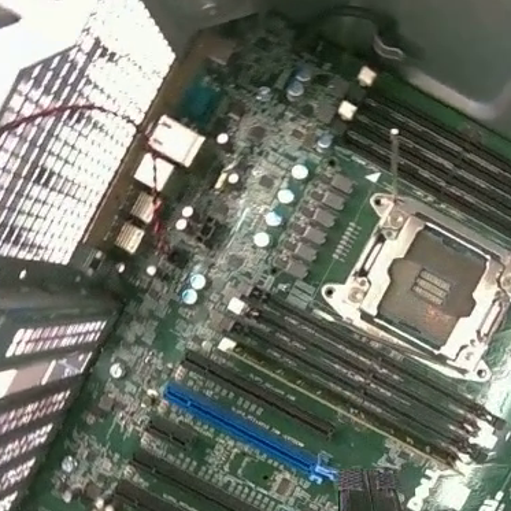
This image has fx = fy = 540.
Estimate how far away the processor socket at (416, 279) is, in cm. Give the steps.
Actual span ~ 8.4 cm
Opposite edges: (363, 252), (500, 323)
Span in the image = sqrt((500 - 363)**2 + (323 - 252)**2) = 154 px
Distance = focal length * actual span / span in the image = 540 * 8.4 / 154 = 29.5 cm
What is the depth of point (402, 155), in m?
0.291
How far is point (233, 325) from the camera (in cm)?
28.0
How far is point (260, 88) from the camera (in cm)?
29.0
